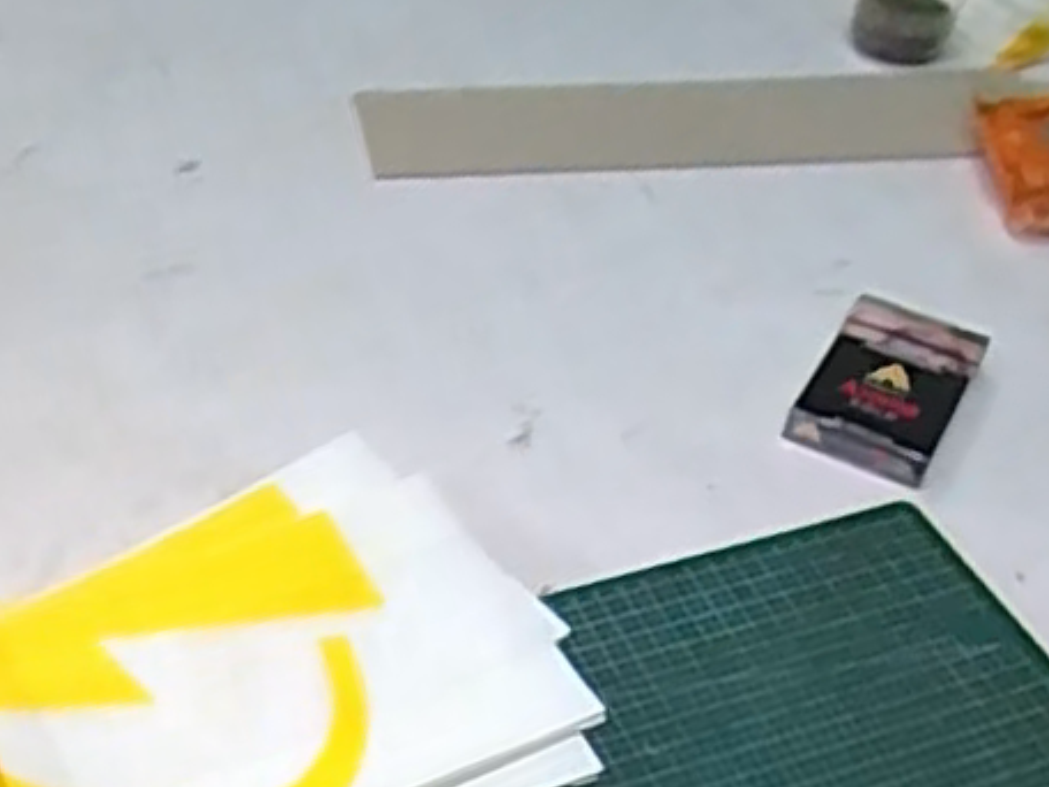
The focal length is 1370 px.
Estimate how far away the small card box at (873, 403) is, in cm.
60.1
